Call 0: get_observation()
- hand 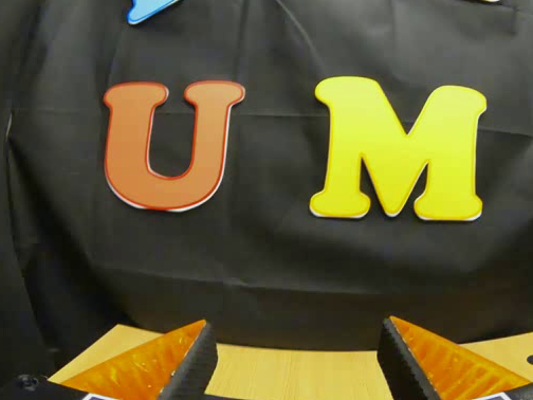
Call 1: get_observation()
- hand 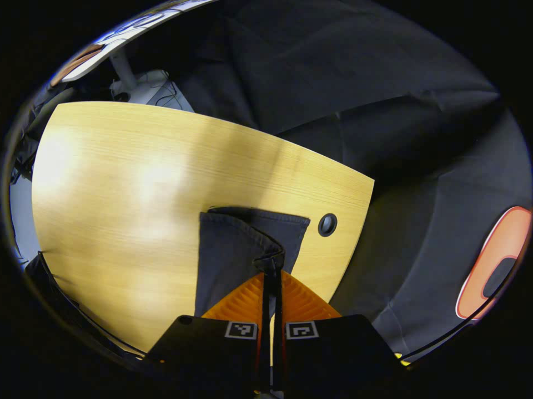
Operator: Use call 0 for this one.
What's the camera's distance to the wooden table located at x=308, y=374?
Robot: 580 millimetres
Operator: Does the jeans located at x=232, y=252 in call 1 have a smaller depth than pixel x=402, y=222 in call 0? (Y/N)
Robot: Y
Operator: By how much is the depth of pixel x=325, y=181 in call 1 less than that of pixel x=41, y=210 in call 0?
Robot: 345 millimetres
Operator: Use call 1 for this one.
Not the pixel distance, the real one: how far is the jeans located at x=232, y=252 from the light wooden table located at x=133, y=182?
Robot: 210 millimetres
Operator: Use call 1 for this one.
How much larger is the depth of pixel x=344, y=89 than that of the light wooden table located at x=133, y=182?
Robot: 170 millimetres
